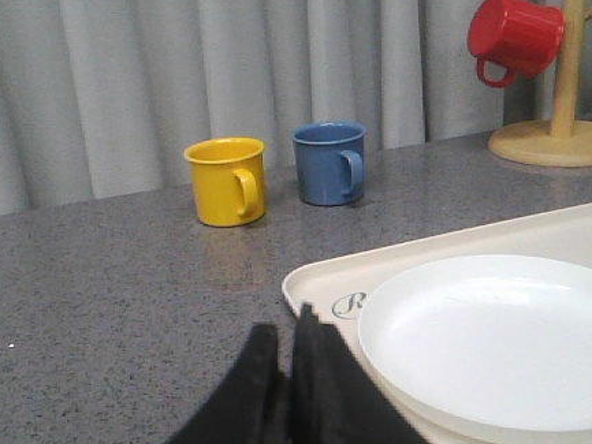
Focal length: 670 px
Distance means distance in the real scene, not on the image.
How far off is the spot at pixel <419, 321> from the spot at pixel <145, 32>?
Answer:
~44.8cm
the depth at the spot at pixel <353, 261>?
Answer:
~52.3cm
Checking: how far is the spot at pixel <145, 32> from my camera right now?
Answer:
~71.1cm
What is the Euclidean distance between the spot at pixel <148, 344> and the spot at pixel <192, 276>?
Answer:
~10.0cm
